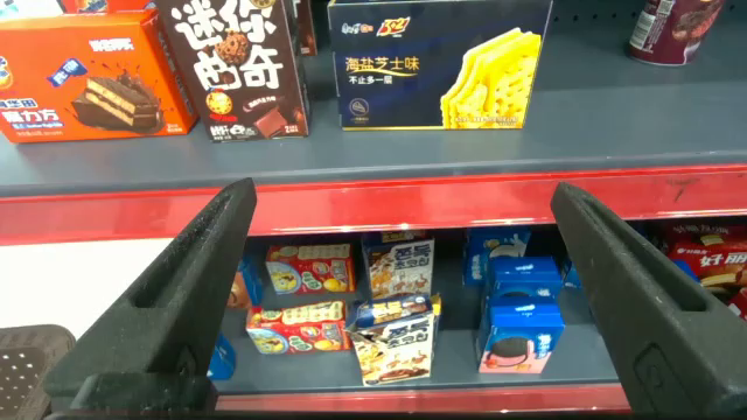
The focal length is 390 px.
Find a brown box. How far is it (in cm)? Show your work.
Pixel: (229, 34)
Opposite edges: (183, 71), (299, 63)
Apparent size = sqrt((299 - 183)**2 + (71 - 63)**2) = 116 px
True size ~ 9.1 cm
Depth = focal length * true size / apparent size = 390 * 9.1 / 116 = 30.6 cm
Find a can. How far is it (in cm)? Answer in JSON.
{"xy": [675, 21], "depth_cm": 39.5}
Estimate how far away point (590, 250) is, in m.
0.106
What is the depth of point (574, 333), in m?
0.620
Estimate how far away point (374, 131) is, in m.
0.345
